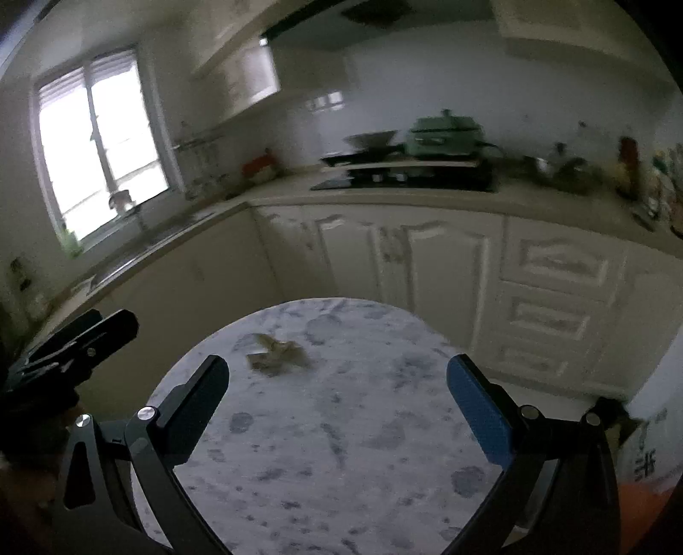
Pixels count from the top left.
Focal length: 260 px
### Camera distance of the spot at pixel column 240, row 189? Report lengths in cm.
About 177.2 cm

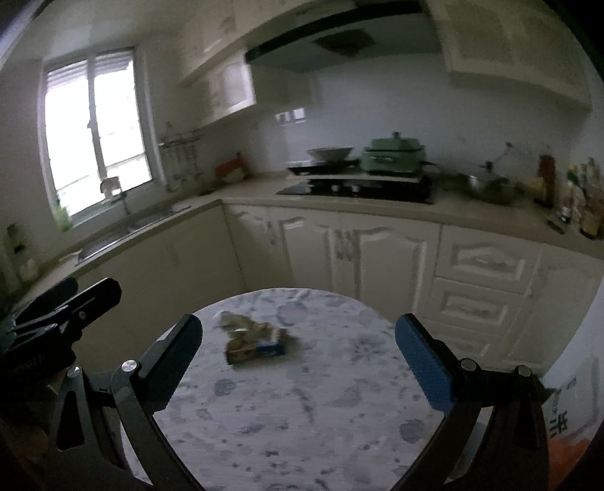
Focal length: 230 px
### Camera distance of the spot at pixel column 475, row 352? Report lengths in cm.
About 76.6 cm

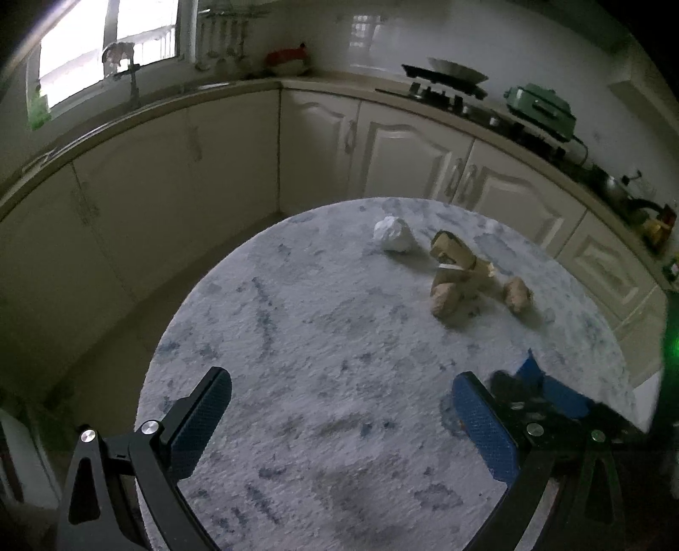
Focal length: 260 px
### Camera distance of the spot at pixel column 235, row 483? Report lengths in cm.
About 11.9 cm

